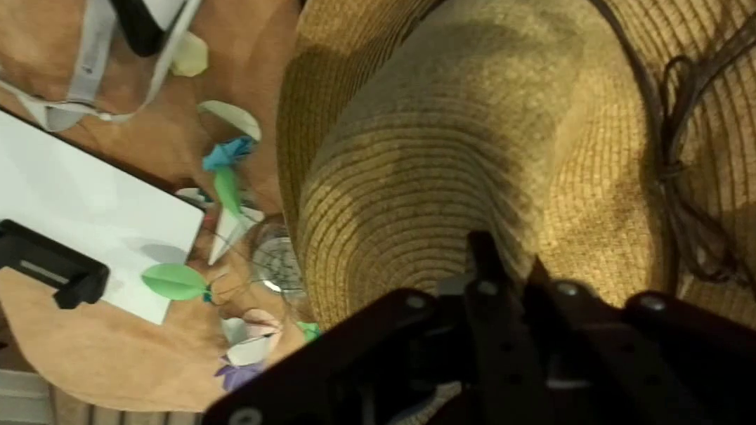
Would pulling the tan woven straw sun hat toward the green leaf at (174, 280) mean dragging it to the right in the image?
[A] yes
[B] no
[B]
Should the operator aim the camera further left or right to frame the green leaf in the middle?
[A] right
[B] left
[B]
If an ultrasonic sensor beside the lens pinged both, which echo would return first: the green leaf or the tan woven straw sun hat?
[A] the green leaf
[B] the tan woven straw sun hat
[B]
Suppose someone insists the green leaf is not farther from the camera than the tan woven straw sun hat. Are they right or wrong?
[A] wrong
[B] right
[A]
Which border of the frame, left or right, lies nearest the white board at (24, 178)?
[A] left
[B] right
[A]
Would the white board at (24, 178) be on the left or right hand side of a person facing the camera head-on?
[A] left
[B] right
[B]
